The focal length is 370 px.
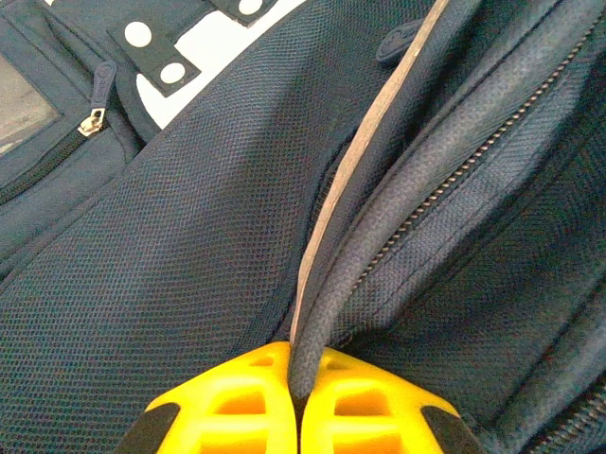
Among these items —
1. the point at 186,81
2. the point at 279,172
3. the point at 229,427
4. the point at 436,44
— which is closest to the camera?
the point at 229,427

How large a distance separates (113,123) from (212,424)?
182 millimetres

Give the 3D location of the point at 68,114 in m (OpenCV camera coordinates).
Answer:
(-0.123, -0.062, 0.199)

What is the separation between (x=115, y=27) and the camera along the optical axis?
0.717 ft

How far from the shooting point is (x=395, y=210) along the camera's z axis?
7.4cm

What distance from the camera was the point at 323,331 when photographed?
7.2 centimetres

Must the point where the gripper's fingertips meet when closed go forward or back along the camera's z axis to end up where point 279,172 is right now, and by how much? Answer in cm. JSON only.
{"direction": "forward", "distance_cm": 3.3}

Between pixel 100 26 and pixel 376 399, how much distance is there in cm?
25.3

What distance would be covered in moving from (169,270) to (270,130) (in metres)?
0.060

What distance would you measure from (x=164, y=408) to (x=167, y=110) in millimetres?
166

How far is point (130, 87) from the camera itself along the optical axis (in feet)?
0.661

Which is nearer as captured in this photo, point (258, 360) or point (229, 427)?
point (229, 427)

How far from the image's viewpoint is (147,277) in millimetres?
123

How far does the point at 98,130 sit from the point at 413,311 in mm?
183

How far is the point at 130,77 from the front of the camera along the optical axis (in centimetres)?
20.4

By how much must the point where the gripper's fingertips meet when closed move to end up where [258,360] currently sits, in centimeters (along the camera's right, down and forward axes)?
(-0.9, -0.5, -1.2)

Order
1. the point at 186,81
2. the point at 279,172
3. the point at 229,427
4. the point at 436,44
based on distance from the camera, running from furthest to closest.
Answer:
the point at 186,81, the point at 279,172, the point at 436,44, the point at 229,427

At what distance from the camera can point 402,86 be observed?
81 millimetres

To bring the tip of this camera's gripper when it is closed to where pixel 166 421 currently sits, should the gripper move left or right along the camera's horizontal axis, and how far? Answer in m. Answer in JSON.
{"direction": "left", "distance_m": 0.022}

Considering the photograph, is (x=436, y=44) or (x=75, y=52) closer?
(x=436, y=44)

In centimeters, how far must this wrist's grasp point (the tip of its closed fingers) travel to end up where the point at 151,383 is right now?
5.8

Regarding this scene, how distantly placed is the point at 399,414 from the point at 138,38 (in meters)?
0.235

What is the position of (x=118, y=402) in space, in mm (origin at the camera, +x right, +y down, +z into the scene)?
(-57, 56, 119)

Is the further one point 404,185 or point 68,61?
point 68,61

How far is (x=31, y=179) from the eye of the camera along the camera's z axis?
7.22 inches

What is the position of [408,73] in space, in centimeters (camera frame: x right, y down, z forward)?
(2.5, -3.4, 8.1)

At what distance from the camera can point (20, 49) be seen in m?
0.217
